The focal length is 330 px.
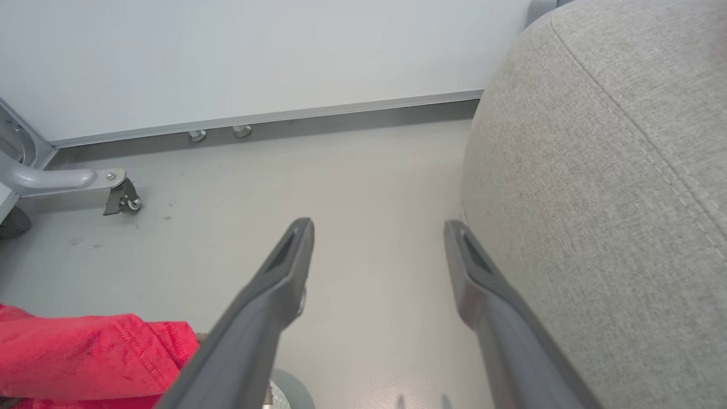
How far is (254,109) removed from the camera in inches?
24.30

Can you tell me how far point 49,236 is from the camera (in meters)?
0.611

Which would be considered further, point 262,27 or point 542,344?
point 262,27

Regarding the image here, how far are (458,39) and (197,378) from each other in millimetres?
582

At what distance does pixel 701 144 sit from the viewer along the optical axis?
0.142 meters

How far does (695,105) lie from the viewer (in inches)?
5.95

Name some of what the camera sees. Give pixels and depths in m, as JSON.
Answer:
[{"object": "caster", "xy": [119, 196], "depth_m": 0.576}, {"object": "couch", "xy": [641, 196], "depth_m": 0.152}]

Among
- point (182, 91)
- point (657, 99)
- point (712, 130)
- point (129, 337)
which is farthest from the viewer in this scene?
point (182, 91)

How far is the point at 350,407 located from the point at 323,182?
1.195 ft

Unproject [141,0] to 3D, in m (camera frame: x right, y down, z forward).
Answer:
(-0.321, -0.296, 0.461)

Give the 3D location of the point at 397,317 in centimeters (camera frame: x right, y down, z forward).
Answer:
(4.6, 15.3, 44.5)

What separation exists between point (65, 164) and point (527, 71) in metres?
0.939

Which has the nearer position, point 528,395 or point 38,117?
point 528,395

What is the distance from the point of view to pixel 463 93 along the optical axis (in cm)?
60.4

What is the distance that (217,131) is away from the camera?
0.740m

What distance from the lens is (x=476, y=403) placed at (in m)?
0.374

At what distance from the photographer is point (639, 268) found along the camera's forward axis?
0.145m

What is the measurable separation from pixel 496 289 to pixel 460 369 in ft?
1.238
